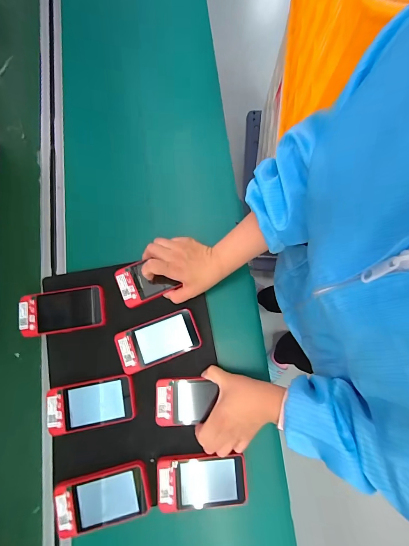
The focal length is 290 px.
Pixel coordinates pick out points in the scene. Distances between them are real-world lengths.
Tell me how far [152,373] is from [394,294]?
0.345m

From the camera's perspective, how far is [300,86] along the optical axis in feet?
1.939

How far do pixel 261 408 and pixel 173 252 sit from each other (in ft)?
0.785

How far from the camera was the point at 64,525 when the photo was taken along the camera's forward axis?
0.374 metres

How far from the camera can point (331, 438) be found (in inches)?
11.28

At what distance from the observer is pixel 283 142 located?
34.0 centimetres

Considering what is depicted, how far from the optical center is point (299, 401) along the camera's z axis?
0.315 meters

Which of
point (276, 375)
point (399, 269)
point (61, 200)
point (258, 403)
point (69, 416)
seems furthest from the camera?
point (276, 375)

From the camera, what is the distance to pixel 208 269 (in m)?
0.413

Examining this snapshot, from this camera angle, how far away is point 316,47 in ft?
1.716

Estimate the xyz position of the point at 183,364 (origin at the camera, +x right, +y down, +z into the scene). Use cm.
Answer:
(-3.2, 14.0, 44.1)

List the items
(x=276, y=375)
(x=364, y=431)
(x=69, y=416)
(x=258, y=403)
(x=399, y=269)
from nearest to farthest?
1. (x=399, y=269)
2. (x=364, y=431)
3. (x=258, y=403)
4. (x=69, y=416)
5. (x=276, y=375)

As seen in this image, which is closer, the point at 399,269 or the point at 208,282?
the point at 399,269

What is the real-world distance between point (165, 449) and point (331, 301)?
33.4cm

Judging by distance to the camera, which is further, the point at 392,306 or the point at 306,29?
the point at 306,29

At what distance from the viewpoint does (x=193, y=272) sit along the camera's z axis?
1.357 ft

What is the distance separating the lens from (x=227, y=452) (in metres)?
0.395

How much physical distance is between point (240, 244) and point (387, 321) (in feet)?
0.769

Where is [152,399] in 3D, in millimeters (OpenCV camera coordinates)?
(-75, 185, 422)

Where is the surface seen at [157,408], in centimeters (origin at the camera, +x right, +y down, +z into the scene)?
(-6.5, 19.0, 40.7)

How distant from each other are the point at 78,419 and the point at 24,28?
3.178 ft

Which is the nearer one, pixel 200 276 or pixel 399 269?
pixel 399 269

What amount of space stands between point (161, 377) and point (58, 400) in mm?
146
